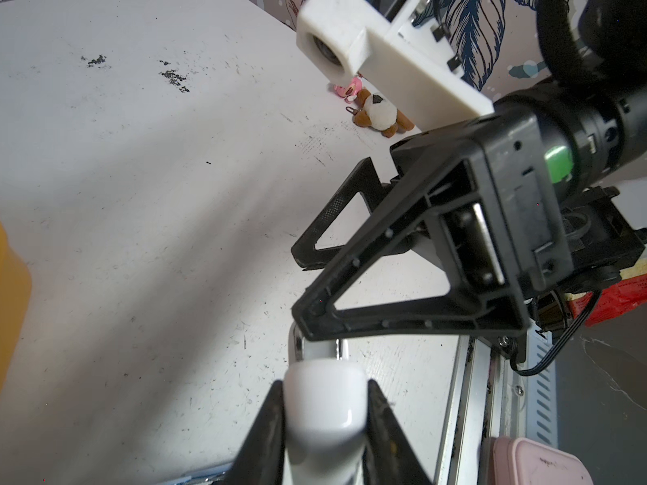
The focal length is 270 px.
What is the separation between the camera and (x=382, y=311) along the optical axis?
0.10 m

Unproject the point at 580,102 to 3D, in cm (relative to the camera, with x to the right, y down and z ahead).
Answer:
(11.1, -5.7, 11.6)

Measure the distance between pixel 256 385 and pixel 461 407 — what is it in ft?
0.70

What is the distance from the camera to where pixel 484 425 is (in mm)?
293

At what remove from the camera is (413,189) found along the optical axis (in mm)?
86

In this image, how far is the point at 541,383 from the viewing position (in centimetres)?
32.9

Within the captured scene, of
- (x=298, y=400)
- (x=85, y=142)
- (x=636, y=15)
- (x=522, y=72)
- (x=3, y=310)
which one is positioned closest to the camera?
(x=298, y=400)

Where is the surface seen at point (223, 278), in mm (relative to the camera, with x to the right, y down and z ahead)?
(-100, 33, 274)

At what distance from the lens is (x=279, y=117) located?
0.41m

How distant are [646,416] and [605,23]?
0.48m

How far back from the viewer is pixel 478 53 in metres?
0.47

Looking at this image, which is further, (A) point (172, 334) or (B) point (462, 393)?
(B) point (462, 393)

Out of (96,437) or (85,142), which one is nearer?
(96,437)

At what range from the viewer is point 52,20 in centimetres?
35.9

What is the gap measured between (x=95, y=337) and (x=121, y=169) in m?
0.17

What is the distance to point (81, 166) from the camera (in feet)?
0.92

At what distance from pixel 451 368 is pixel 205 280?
0.28m

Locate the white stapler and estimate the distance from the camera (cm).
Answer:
[321,403], 7.3 cm
